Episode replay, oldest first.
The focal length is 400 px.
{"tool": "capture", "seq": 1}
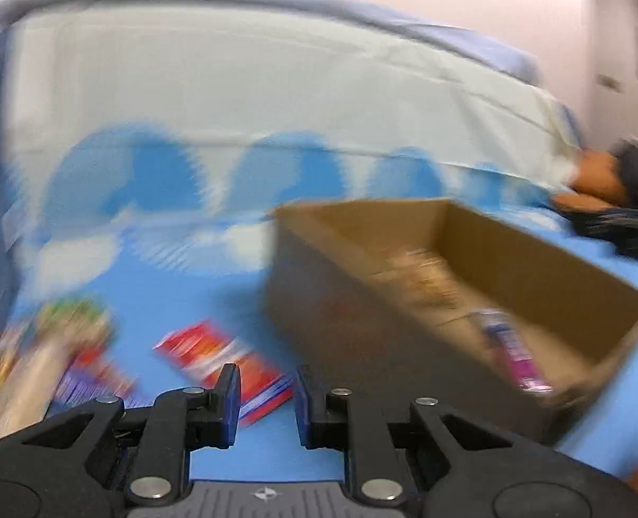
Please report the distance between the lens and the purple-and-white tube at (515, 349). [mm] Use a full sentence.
The image puts the purple-and-white tube at (515, 349) at a depth of 370 mm.
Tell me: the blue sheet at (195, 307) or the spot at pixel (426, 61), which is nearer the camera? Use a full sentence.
Between the blue sheet at (195, 307) and the spot at pixel (426, 61), the one more in the foreground is the blue sheet at (195, 307).
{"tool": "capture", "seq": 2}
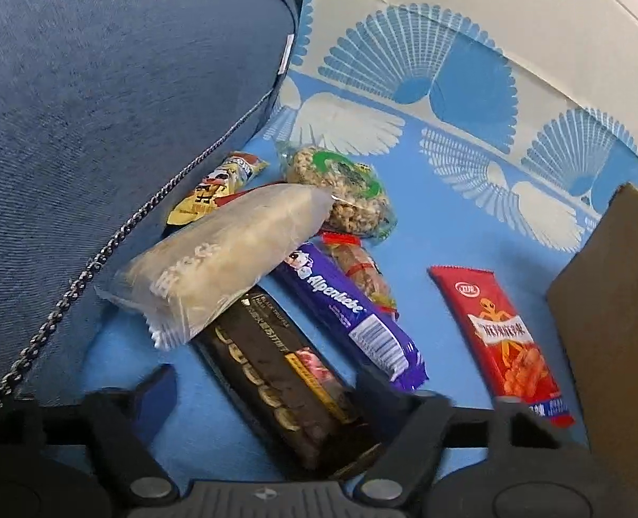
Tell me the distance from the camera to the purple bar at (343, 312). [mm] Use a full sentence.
From the viewpoint of this photo, the purple bar at (343, 312) is 196 mm away.
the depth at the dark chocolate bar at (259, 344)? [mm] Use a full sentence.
The dark chocolate bar at (259, 344) has a depth from the camera of 169 mm.
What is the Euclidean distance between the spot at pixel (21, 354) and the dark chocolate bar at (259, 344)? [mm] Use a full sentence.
Measured in 3D, the distance from the spot at pixel (21, 354) to the dark chocolate bar at (259, 344) is 99 mm.
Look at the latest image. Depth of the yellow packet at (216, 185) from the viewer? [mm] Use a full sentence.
From the lens, the yellow packet at (216, 185) is about 259 mm away.
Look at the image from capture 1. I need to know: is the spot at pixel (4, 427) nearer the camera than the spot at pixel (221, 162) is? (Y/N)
Y
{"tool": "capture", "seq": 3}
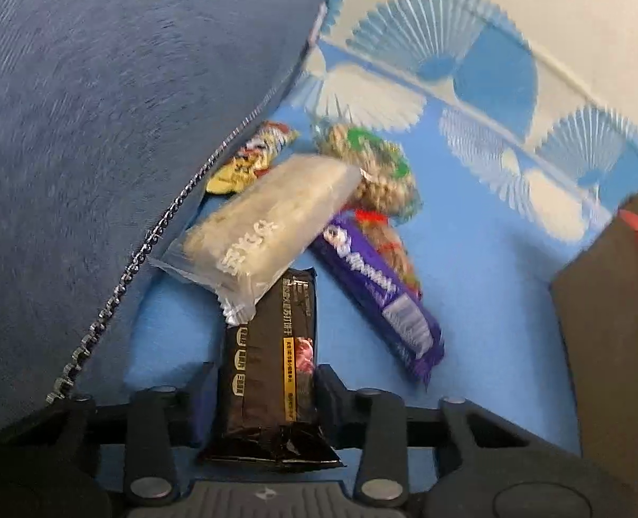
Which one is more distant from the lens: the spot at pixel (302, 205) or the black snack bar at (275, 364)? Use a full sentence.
Of the spot at pixel (302, 205) and the black snack bar at (275, 364), the one farther from the camera is the spot at pixel (302, 205).
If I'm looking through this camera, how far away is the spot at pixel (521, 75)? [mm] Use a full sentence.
Measured from the camera, the spot at pixel (521, 75) is 454 mm away.
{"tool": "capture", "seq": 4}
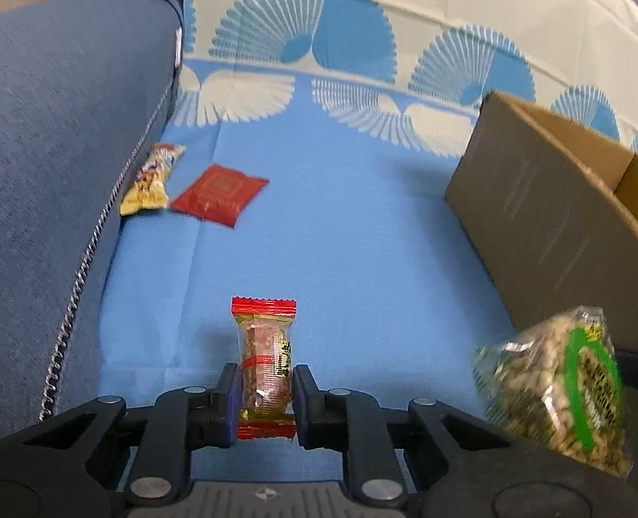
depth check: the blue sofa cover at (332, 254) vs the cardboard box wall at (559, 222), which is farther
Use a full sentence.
Between the blue sofa cover at (332, 254) and the cardboard box wall at (559, 222), the one lying at greater depth is the blue sofa cover.
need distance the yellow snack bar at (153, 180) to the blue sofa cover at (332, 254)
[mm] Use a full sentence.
The direct distance between the yellow snack bar at (153, 180) and the blue sofa cover at (332, 254) works out to 159 mm.
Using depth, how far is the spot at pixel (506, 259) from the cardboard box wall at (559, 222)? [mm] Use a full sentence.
The distance separating the spot at pixel (506, 259) and the cardboard box wall at (559, 222) is roughly 70 mm.
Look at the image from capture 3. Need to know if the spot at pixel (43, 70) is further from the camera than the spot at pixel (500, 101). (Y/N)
N
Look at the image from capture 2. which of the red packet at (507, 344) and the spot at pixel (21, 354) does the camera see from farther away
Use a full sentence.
Seen from the camera, of the red packet at (507, 344) and the spot at pixel (21, 354) the further one is the red packet at (507, 344).
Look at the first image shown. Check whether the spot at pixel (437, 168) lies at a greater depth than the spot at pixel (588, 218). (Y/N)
N
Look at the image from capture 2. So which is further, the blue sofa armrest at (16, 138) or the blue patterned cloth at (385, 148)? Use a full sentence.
When the blue sofa armrest at (16, 138) and the blue patterned cloth at (385, 148) are compared by camera distance, the farther is the blue patterned cloth.
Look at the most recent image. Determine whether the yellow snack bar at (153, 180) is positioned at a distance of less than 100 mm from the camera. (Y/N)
N
